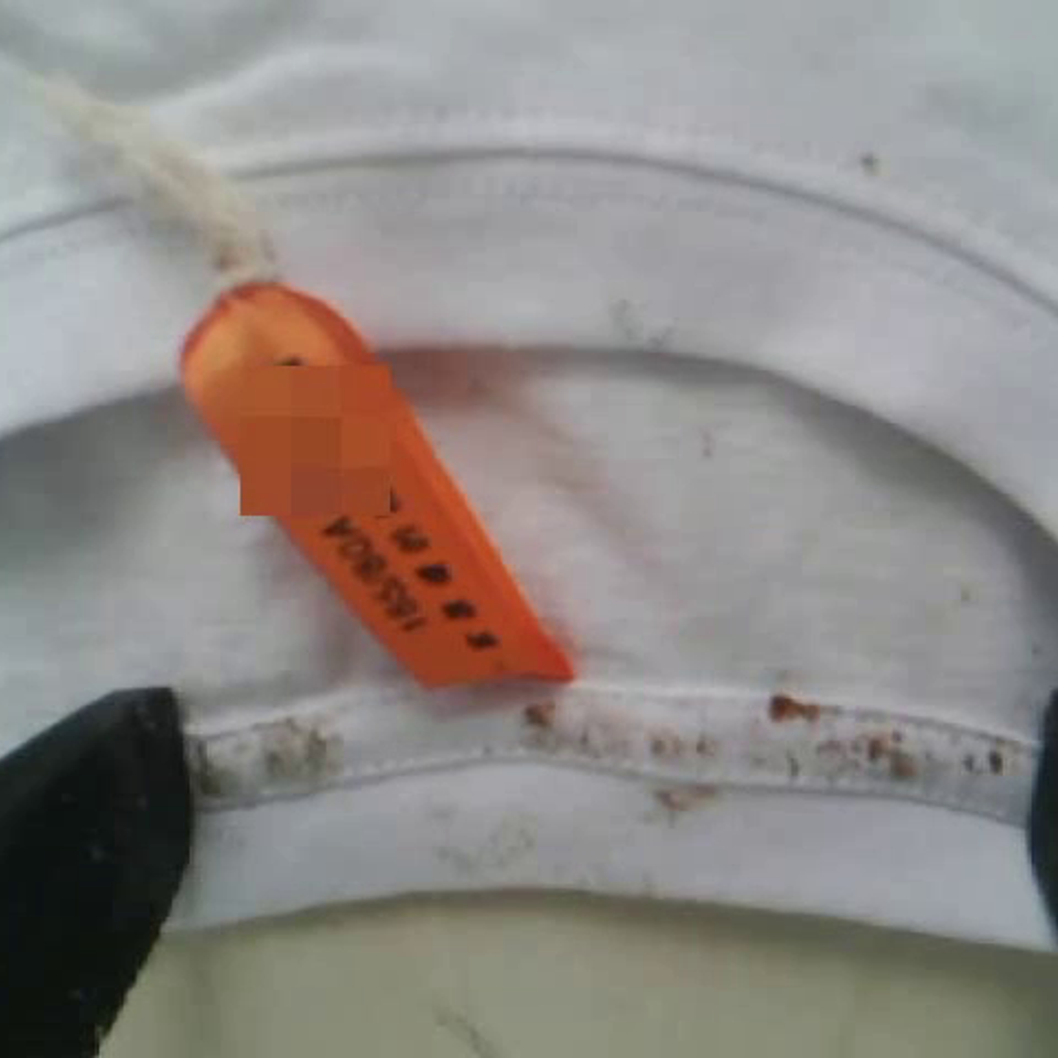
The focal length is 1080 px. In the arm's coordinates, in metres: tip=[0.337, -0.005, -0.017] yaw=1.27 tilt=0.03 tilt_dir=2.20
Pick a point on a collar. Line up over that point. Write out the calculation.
Collar: at (631, 750)
Where the gripper would land: (618, 749)
Gap right in the image ≈ 0.002 m
Gap up in the image ≈ 0.001 m
Image right, in the arm's axes = (cos(yaw), sin(yaw)) = (cos(1.27), sin(1.27)) = (0.296, 0.955)
Image up, in the arm's axes = (-sin(yaw), cos(yaw)) = (-0.955, 0.296)
Move = gap right × image right + gap up × image up = 0.002 × (0.296, 0.955) + 0.001 × (-0.955, 0.296) = (0.000, 0.002) m
New position = tip + move = (0.337, -0.005) + (0.000, 0.002) = (0.337, -0.003) m
Length of the move = √(0.000² + 0.002²) = 0.002 m
Lined up before the move (within 0.02 m)? 0.002 < 0.02, so yes
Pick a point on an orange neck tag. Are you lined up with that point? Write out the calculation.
Orange neck tag: at (375, 497)
Where the gripper would land: (618, 749)
Gap right in the image ≈ -0.023 m
Gap up in the image ≈ 0.035 m
Image right, in the arm's axes = (cos(yaw), sin(yaw)) = (cos(1.27), sin(1.27)) = (0.296, 0.955)
Image up, in the arm's axes = (-sin(yaw), cos(yaw)) = (-0.955, 0.296)
Move = gap right × image right + gap up × image up = -0.023 × (0.296, 0.955) + 0.035 × (-0.955, 0.296) = (-0.040, -0.012) m
New position = tip + move = (0.337, -0.005) + (-0.040, -0.012) = (0.297, -0.017) m
Length of the move = √((-0.040)² + (-0.012)²) = 0.042 m
Lined up (within 0.02 m)? 0.042 ≥ 0.02, so no
